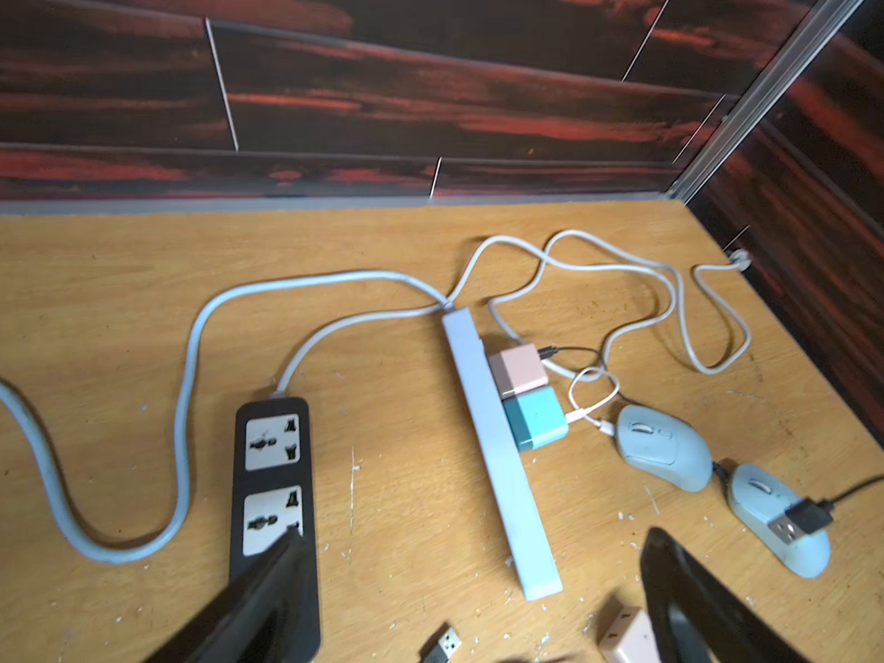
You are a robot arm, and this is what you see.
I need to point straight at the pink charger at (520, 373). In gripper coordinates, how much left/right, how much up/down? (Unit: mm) The alignment correction needed for the pink charger at (520, 373) in the gripper's own frame is 47 millimetres right and 83 millimetres down.
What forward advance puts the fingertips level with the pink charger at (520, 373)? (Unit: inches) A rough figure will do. Close to 8 inches.
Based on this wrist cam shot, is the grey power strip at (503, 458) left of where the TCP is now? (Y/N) N
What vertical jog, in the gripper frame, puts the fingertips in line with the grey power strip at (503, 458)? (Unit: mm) The up/down offset of the grey power strip at (503, 458) from the tool axis, in the tool frame, is 121 millimetres down.
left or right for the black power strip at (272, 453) I'm going with left.
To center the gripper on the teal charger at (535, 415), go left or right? It's right for the teal charger at (535, 415).
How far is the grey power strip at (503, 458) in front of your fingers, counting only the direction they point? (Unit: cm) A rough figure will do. Close to 15 centimetres.
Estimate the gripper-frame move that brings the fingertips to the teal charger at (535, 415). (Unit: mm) The TCP reaches the teal charger at (535, 415) after a tool-frame translation of 57 millimetres right, 102 millimetres down and 179 millimetres forward.
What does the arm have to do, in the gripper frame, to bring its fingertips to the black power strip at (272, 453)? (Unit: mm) The gripper should go 133 millimetres left, 95 millimetres down and 132 millimetres forward.
